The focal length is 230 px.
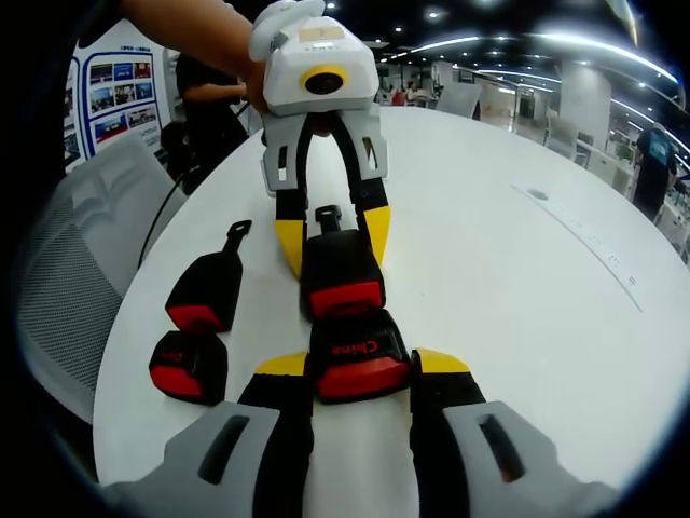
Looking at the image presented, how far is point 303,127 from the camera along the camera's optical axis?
5.72 inches

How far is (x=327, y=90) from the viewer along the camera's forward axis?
0.108m

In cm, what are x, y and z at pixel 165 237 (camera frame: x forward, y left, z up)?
(26.2, 28.2, 2.9)

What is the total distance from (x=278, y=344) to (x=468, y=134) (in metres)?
0.780

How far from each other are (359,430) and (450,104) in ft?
5.725

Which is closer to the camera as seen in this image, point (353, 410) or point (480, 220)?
point (353, 410)

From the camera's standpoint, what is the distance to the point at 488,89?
128.77 inches

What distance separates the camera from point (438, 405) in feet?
0.202

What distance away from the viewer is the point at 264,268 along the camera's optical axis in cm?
19.3

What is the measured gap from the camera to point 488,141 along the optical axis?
54.0 cm

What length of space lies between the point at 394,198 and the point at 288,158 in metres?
0.157

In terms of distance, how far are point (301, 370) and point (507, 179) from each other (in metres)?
0.416

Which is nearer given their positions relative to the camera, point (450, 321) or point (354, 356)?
point (354, 356)

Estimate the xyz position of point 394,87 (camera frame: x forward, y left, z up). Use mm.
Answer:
(4165, -979, 3904)

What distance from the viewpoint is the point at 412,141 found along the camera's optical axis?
1.634 ft

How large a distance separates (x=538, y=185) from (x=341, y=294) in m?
0.427

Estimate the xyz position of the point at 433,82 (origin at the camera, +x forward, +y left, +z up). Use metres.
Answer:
(3.902, -1.904, 4.041)

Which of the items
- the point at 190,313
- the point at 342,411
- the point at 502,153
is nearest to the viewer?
the point at 342,411

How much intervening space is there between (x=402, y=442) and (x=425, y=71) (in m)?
5.979

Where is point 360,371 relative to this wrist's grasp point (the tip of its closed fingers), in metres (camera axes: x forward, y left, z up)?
(-0.026, 0.000, 0.007)

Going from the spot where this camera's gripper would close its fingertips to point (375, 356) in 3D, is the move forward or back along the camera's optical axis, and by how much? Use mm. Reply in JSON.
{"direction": "back", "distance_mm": 22}

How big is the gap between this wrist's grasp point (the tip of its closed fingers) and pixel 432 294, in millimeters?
73

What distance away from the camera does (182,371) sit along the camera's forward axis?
0.090 meters

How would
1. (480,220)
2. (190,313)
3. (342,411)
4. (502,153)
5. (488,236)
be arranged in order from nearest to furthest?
1. (342,411)
2. (190,313)
3. (488,236)
4. (480,220)
5. (502,153)

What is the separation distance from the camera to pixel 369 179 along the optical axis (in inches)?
6.46

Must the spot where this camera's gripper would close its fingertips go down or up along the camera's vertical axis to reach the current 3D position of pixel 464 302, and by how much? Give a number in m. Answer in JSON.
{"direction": "up", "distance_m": 0.029}

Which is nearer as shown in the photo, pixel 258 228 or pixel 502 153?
pixel 258 228
